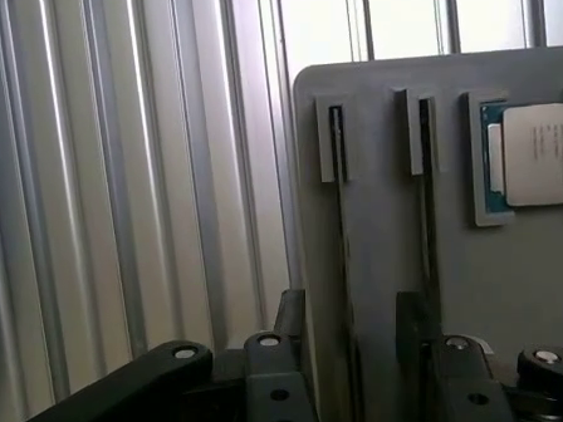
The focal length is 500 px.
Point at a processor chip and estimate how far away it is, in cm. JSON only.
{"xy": [549, 162], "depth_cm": 20.7}
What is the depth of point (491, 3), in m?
0.22
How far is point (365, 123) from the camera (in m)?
0.22
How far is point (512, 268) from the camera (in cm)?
22.3
